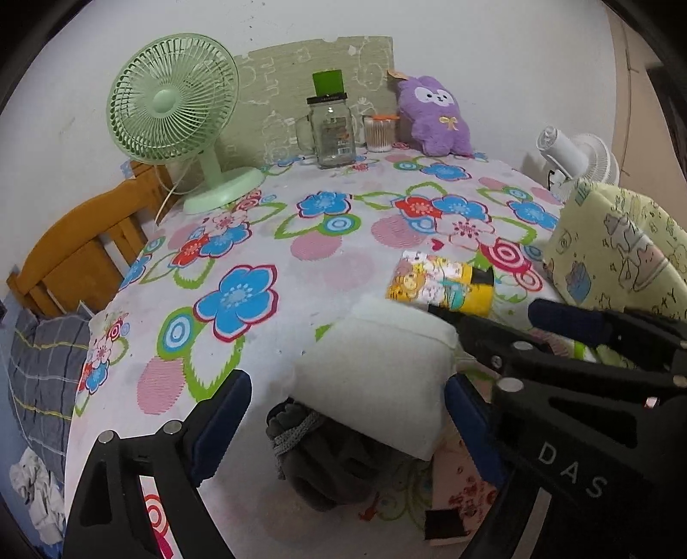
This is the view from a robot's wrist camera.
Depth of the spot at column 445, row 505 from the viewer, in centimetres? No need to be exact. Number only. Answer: 9
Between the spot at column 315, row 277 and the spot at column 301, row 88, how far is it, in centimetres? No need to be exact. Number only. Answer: 48
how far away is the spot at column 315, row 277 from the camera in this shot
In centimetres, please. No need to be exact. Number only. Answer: 23
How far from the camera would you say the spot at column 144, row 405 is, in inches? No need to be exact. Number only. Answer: 6
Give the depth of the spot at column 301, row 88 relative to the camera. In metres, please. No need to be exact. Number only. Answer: 0.42
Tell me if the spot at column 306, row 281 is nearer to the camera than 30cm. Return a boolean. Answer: True
